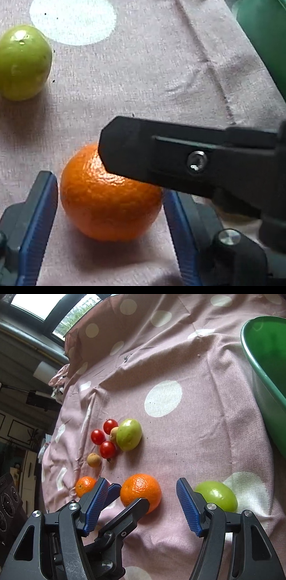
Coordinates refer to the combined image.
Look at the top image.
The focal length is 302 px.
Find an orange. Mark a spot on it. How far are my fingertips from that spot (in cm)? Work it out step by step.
Where the fingertips would meet: pixel (113, 183), depth ≈ 13.1 cm
Orange: pixel (110, 206), depth ≈ 10.9 cm
Ahead = object depth − fingertip depth = 10.9 − 13.1 = -2.2 cm
Right of the fingertips ≈ -0.1 cm
Down from the fingertips ≈ 0.3 cm
Distance = √(ahead² + right² + down²) = √((-2.2)² + (-0.1)² + 0.3²) = 2.2 cm
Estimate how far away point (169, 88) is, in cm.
19.9
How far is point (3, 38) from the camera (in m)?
0.153
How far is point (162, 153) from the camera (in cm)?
7.7
